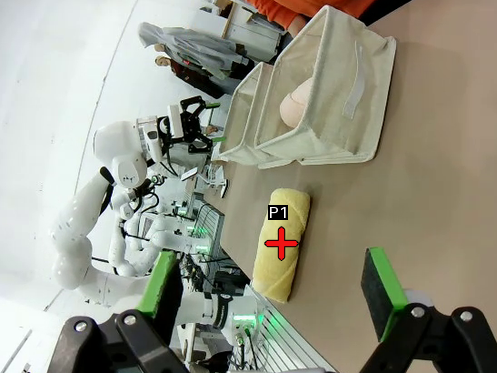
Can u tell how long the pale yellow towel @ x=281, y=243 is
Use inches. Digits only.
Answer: 8.5
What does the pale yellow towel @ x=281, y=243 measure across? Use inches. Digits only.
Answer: 3.1
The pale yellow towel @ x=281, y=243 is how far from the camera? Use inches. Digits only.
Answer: 23.9
